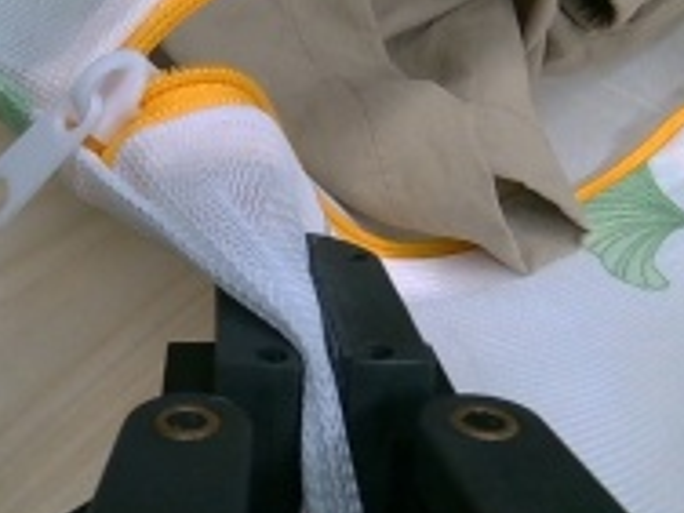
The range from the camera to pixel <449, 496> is 7.0 centimetres.
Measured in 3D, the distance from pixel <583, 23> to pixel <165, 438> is 19.9 centimetres.
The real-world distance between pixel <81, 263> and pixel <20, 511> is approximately 6.2 centimetres.
